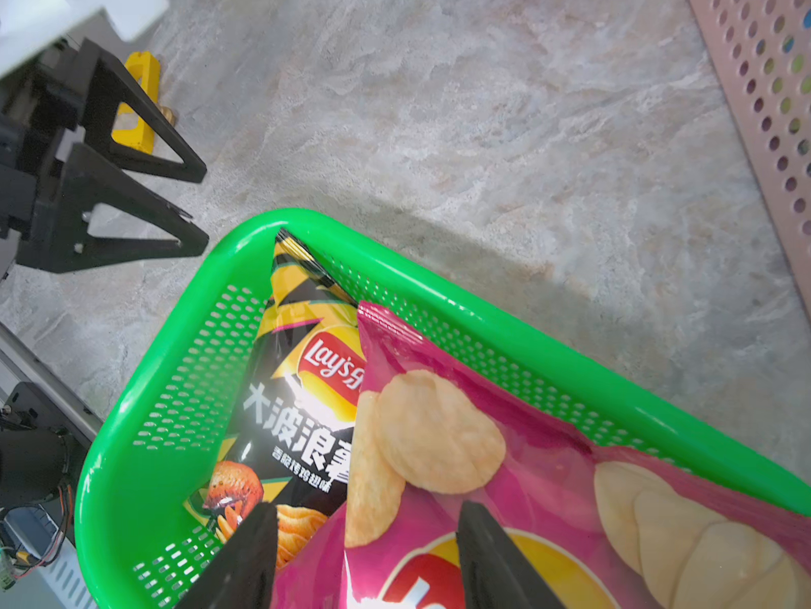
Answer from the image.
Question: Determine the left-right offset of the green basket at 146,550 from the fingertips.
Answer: 0.160 m left

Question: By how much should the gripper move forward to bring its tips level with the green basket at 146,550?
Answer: 0.086 m

